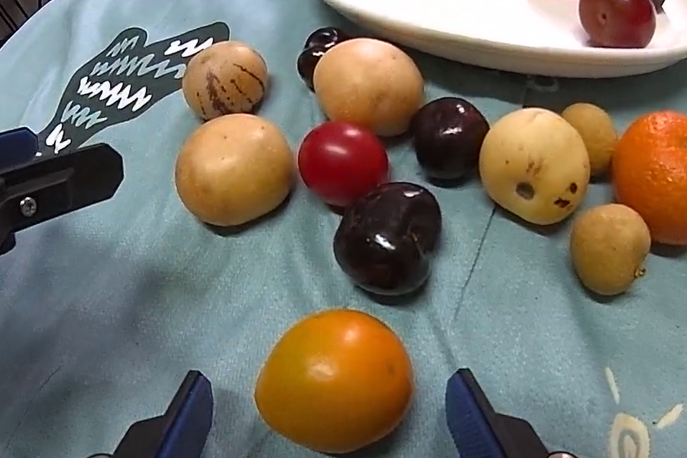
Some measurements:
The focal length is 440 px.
Treating the picture as a map oriented with north at the top, which is further south: the cherry tomato at <619, 18> or the red tomato at <343, 160>?
Answer: the red tomato
In pixel coordinates with the origin at the top-left and y increasing downward, which has the larger y value: the red tomato at <343, 160> or the small orange fruit at <335, 385>?
Answer: the small orange fruit
From the camera's view, to catch the cherry tomato at <619, 18> before it topples sideways into the red tomato at <343, 160>, put the support on its left or right side?
Answer: left
Which side of the cherry tomato at <619, 18> is the inner side, facing the red tomato at <343, 160>, in the image, right or left?
Answer: left
Which direction of camera yaw, left or right, would take the plate at <499, 18> farther from the middle of the image?
Answer: left
By the rule that equal-sized things look smaller with distance, which of two equal-sized objects at these positions would seem largest, the small orange fruit at <335, 385> or the red tomato at <343, 160>?
Answer: the small orange fruit
